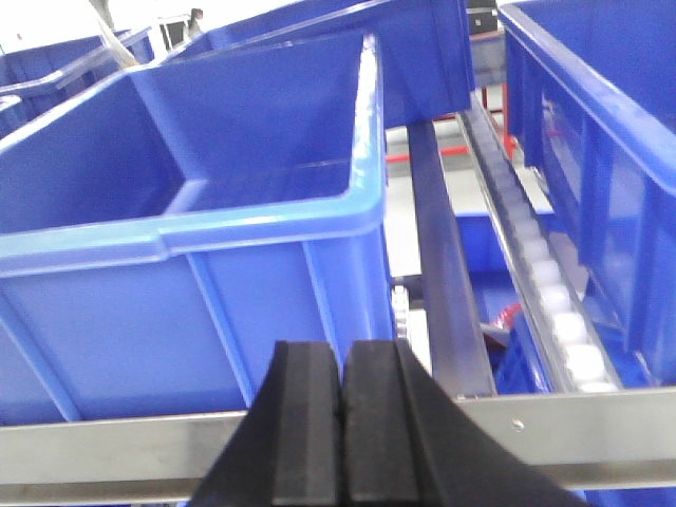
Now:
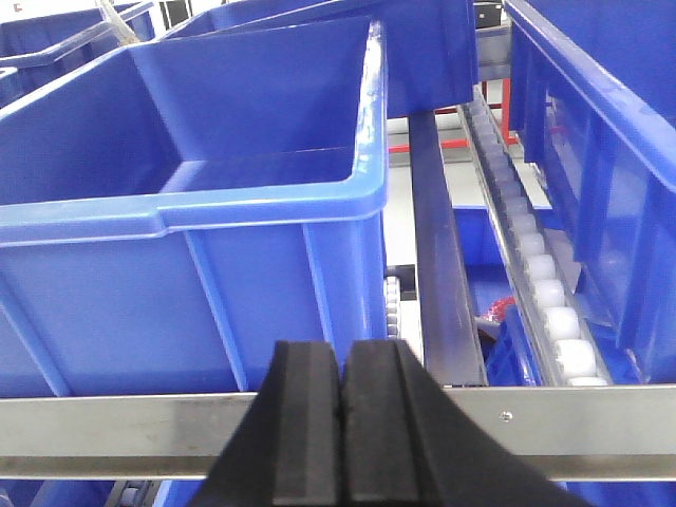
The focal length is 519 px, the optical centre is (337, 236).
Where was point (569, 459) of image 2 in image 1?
[583, 466]
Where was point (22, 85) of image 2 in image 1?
[25, 113]
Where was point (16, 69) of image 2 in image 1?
[19, 98]
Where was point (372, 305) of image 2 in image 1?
[376, 319]
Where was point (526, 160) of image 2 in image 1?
[526, 164]
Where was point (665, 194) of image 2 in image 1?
[663, 196]
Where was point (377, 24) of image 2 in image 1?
[371, 39]
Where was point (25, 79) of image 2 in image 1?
[28, 108]
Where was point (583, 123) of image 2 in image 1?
[579, 126]
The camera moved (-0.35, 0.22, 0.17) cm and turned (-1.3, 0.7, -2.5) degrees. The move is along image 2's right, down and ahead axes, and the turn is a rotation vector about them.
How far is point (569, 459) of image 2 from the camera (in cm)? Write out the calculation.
Match in image 1: (583, 466)
Lens distortion: small
Without the rotation = (583, 466) rotated by (1.3, -0.7, 2.5) degrees = (563, 461)
Disparity in x = 563 - 569 = -6 px, too small to triangulate
Depth ≈ 36.3 cm
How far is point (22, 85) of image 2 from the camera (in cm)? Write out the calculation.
Match in image 1: (25, 113)
Lens distortion: small
Without the rotation = (25, 113) rotated by (1.3, -0.7, 2.5) degrees = (20, 86)
Disparity in x = 20 - 22 = -2 px, too small to triangulate
Depth ≈ 70.0 cm
